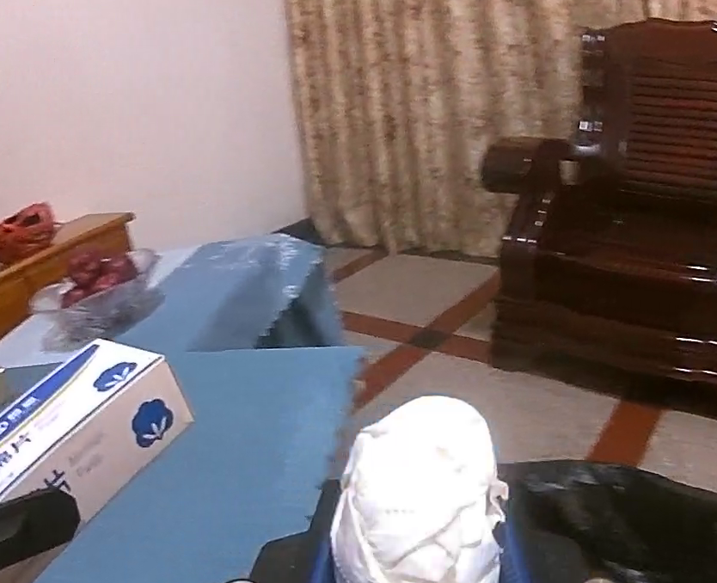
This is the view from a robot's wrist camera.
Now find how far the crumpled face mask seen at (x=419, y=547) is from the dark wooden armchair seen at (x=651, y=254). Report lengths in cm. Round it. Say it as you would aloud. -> One hundred thirty centimetres.
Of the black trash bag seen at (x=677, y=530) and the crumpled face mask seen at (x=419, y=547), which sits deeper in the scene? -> The black trash bag.
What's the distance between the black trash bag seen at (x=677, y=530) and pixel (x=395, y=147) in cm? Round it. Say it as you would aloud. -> Two hundred thirty centimetres.
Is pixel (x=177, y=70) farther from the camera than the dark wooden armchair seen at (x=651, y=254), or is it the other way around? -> Pixel (x=177, y=70).
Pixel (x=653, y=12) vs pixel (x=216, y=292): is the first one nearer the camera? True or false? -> False.
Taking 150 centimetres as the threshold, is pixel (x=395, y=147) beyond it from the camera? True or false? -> True.
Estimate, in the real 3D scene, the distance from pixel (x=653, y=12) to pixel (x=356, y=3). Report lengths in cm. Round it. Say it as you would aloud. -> One hundred thirty-six centimetres.
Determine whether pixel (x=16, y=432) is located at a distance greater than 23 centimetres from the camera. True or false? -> False.
